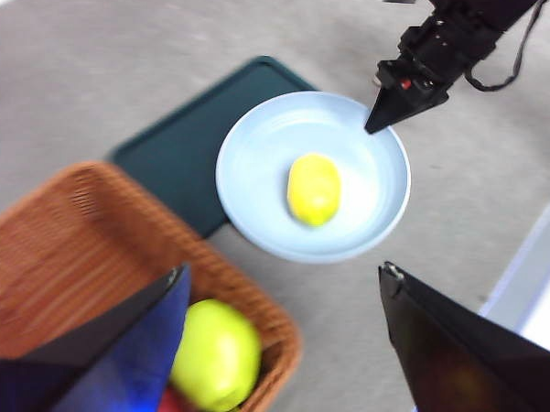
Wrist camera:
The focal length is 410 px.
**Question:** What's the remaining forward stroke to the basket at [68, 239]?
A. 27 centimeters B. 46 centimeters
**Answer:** A.

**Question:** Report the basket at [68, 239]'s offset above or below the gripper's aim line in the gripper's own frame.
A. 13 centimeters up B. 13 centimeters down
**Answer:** B.

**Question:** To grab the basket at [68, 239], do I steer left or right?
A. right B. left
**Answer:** B.

